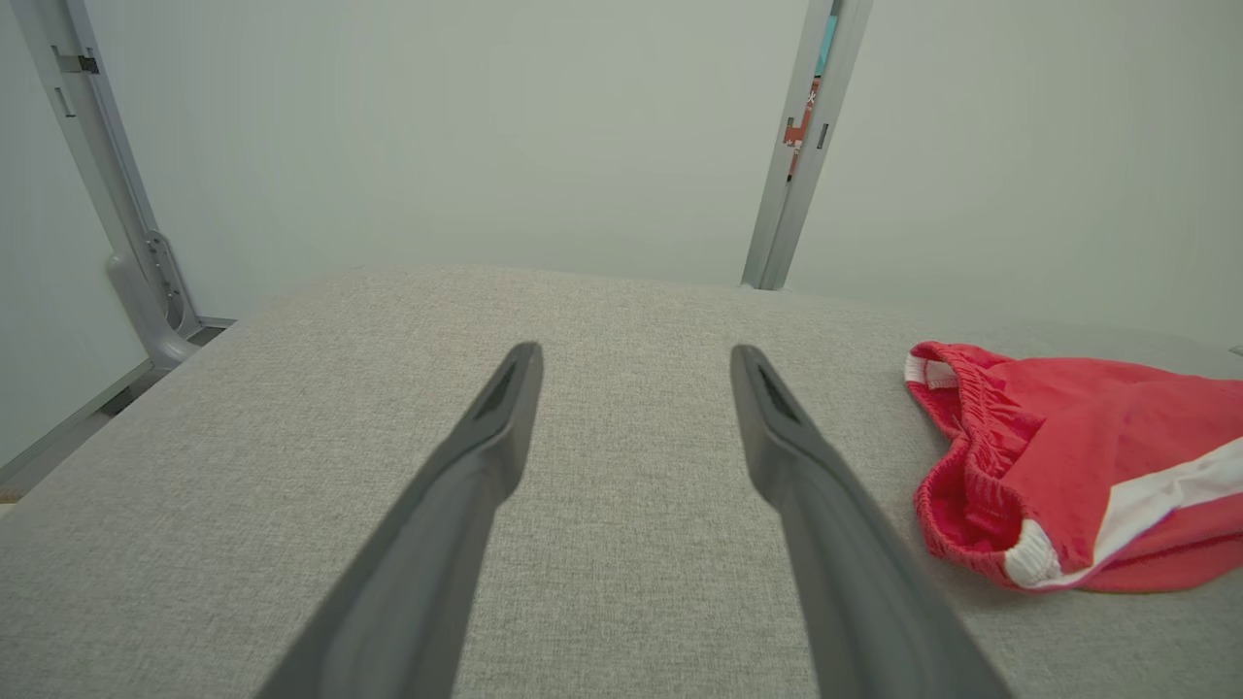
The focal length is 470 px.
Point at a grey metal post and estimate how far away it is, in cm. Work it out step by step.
Location: (788, 215)
Opposite edges: (782, 135), (829, 148)
Span in pixels = sqrt((829 - 782)^2 + (148 - 135)^2) = 49 px
Actual span: about 7.2 cm
Distance from the camera = focal length * actual span / span in pixels = 470 * 7.2 / 49 = 69.1 cm
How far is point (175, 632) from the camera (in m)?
0.168
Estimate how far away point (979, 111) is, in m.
0.655
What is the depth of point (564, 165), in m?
0.706
